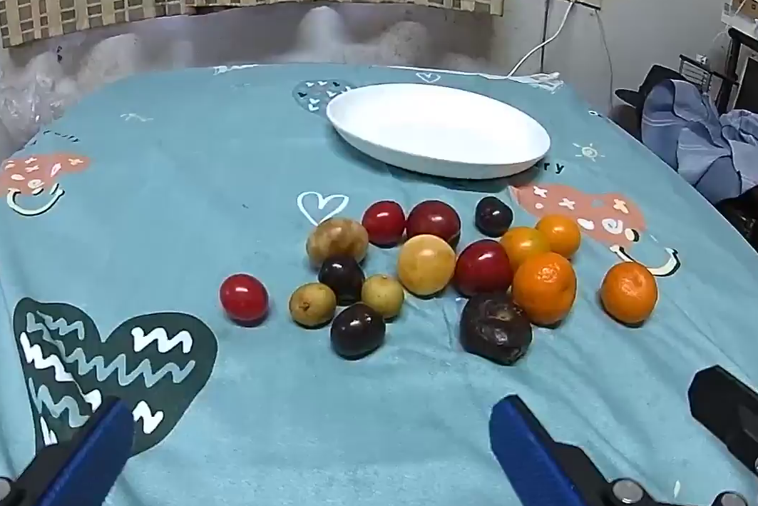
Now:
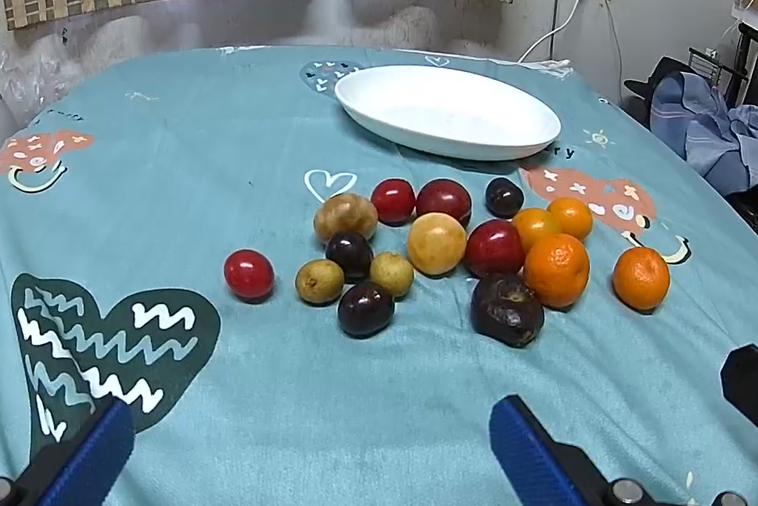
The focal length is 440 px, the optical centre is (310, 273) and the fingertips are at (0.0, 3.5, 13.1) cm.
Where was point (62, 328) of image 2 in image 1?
[63, 352]
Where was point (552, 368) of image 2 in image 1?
[541, 384]
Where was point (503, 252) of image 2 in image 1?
[491, 271]
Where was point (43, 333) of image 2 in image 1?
[46, 357]
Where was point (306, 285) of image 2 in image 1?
[299, 308]
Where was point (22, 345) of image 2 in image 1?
[25, 369]
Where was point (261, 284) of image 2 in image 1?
[256, 307]
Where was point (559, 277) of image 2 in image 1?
[546, 295]
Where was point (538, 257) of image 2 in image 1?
[526, 276]
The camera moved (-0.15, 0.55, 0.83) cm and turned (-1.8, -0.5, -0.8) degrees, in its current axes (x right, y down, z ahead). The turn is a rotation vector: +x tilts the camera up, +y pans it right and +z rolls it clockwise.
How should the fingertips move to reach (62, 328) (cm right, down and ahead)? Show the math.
Same point in image 1: (63, 352)
Lens distortion: too large to triangulate
Estimated depth ~ 23.4 cm
Right of the camera ~ -15.0 cm
Down from the camera ~ 3.3 cm
Offset = (right, down, depth) - fingertips = (-15.0, 3.3, 23.4) - (0.0, 3.5, 13.1) = (-15.0, -0.2, 10.3) cm
Would the fingertips close on that exact spot? no
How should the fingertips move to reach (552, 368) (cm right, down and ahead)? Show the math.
Same point in image 1: (541, 384)
Lens distortion: too large to triangulate
Estimated depth ~ 21.0 cm
Right of the camera ~ 13.3 cm
Down from the camera ~ 5.2 cm
Offset = (right, down, depth) - fingertips = (13.3, 5.2, 21.0) - (0.0, 3.5, 13.1) = (13.3, 1.7, 7.9) cm
Would the fingertips close on that exact spot? no
